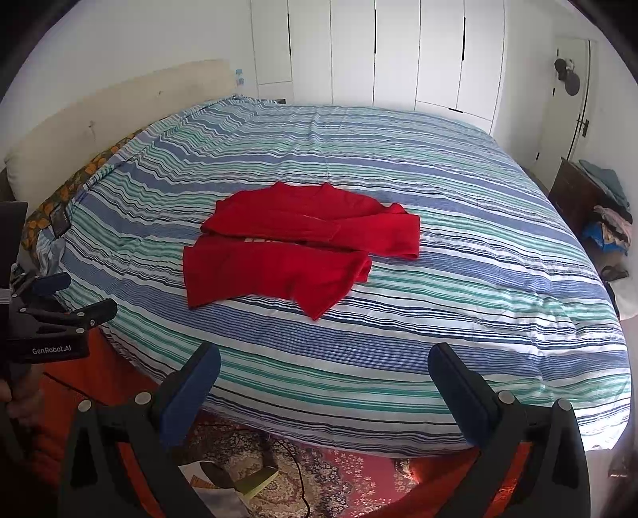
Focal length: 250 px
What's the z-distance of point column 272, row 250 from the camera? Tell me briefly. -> Somewhere near 40.2 cm.
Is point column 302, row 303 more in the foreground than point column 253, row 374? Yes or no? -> No.
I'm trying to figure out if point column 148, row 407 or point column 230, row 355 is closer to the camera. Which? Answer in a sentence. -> It looks like point column 148, row 407 is nearer.
